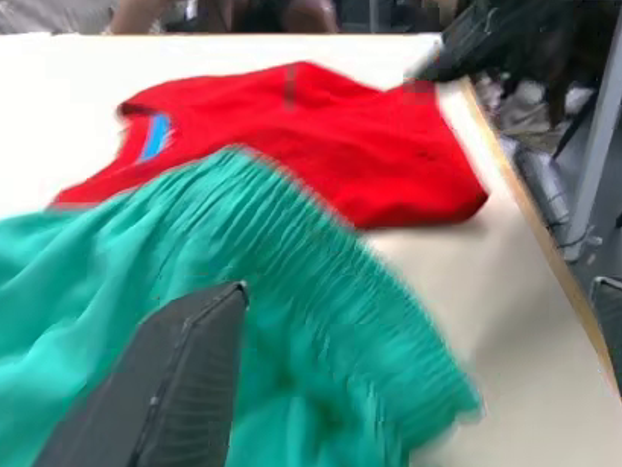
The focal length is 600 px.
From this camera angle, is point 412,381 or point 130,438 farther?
point 412,381

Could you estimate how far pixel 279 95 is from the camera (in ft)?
1.588

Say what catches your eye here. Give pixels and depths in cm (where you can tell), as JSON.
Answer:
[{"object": "shorts", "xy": [50, 343]}, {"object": "t-shirt", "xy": [300, 137], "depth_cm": 39.2}]

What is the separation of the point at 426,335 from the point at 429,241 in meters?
0.136

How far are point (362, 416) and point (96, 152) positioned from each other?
1.069ft

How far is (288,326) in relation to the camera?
194mm

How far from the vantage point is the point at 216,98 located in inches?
18.97

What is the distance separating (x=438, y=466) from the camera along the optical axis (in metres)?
0.195

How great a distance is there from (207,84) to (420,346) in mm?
376

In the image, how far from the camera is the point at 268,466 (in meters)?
0.190

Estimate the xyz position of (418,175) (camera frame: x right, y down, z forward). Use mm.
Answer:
(65, -34, 356)

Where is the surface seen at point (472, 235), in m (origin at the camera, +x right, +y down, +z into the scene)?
(0.090, 0.001, 0.330)

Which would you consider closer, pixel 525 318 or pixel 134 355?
pixel 134 355

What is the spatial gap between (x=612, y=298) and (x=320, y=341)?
11.3cm

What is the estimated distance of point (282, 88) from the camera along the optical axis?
490 mm

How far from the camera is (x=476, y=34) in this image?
0.235m

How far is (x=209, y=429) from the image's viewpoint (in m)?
0.079

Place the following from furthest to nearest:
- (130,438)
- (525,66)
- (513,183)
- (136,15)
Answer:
1. (136,15)
2. (513,183)
3. (525,66)
4. (130,438)
